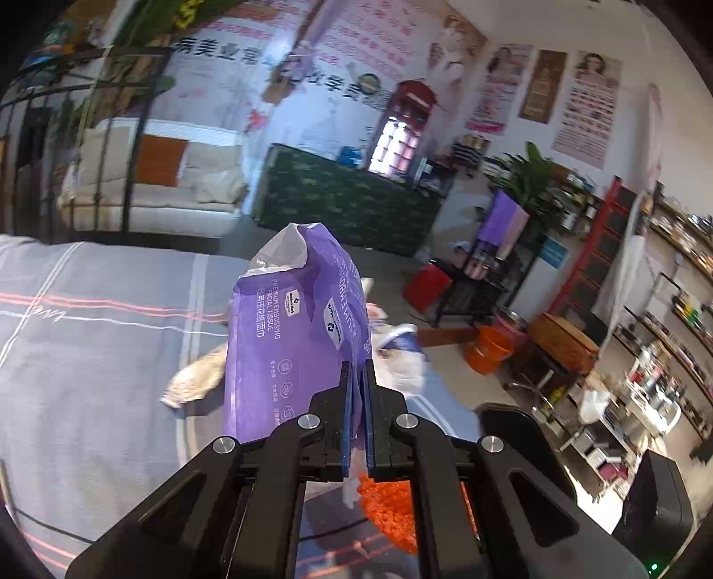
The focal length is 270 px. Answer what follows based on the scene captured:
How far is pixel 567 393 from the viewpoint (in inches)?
55.63

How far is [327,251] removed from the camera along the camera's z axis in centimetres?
16.1

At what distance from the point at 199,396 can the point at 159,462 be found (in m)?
0.085

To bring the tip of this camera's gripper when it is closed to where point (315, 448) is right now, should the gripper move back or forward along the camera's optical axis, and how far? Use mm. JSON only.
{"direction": "back", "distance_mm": 60}

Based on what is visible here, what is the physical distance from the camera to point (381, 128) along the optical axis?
8.068 ft

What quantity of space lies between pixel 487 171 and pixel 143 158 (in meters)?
2.920

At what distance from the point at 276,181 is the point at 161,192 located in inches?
42.43

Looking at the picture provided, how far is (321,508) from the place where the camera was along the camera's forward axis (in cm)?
17.9

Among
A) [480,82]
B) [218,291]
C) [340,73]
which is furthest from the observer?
[480,82]

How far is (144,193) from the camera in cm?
105.7

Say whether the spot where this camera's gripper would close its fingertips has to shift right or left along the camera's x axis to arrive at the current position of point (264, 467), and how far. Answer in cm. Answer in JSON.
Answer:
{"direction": "left", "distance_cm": 2.4}

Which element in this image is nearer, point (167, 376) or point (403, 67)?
point (167, 376)

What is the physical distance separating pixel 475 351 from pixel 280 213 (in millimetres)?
1903

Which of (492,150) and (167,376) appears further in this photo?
(492,150)

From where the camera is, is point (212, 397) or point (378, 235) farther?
point (378, 235)

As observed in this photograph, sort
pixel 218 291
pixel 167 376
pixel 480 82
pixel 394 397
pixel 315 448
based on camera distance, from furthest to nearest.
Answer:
pixel 480 82 > pixel 218 291 > pixel 167 376 > pixel 394 397 > pixel 315 448

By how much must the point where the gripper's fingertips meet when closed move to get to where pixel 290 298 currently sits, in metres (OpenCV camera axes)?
(-0.043, -0.036, 0.044)

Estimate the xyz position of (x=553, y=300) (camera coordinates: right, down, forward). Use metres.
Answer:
(1.518, 0.006, 1.731)

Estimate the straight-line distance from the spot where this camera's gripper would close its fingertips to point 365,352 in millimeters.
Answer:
11

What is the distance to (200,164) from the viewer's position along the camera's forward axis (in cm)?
141.6

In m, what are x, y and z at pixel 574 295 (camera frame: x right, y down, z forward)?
(1.626, -0.038, 1.587)

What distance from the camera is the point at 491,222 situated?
4.741ft

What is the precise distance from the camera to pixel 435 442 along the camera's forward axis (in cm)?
6.7

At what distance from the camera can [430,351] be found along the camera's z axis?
5.672 ft

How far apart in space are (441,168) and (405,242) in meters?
0.962

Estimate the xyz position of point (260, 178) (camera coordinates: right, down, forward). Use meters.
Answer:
(-0.924, -1.148, 2.298)

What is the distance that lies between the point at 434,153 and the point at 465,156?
481 millimetres
